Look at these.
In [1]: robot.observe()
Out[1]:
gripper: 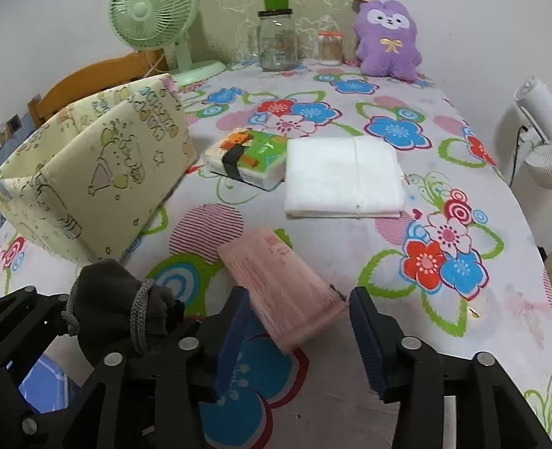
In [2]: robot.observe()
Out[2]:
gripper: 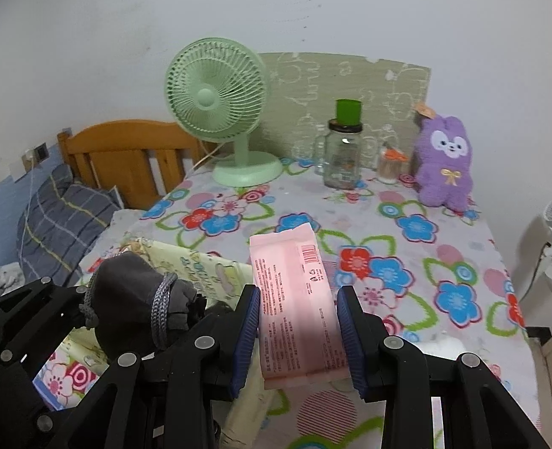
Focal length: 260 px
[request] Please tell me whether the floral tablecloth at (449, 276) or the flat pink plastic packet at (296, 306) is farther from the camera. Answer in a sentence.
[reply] Ranking the floral tablecloth at (449, 276) and the flat pink plastic packet at (296, 306) by depth, the farther comes out as the floral tablecloth.
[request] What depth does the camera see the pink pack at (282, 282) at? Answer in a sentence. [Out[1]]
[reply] The estimated depth of the pink pack at (282, 282) from the camera is 13.6 centimetres.
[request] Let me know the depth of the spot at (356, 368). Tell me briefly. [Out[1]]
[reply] The scene depth at the spot at (356, 368) is 11.3 centimetres.
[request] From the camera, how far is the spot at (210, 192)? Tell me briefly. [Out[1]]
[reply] The scene depth at the spot at (210, 192) is 22.1 centimetres.
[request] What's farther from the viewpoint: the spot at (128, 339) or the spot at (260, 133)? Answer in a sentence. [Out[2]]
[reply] Of the spot at (128, 339) and the spot at (260, 133), the one sitting further away is the spot at (260, 133).
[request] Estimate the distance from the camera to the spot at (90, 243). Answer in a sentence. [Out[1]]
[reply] Measured from the camera, the spot at (90, 243) is 14.1 centimetres away.
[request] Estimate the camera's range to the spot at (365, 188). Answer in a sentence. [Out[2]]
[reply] The camera sees the spot at (365, 188) at a depth of 54.0 centimetres.
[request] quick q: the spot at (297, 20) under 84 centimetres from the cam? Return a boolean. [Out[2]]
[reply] true
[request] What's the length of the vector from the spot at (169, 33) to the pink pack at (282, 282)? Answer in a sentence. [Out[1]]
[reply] The distance from the spot at (169, 33) to the pink pack at (282, 282) is 54.4 centimetres.
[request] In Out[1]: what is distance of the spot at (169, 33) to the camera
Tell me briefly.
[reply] The scene depth at the spot at (169, 33) is 39.6 centimetres.
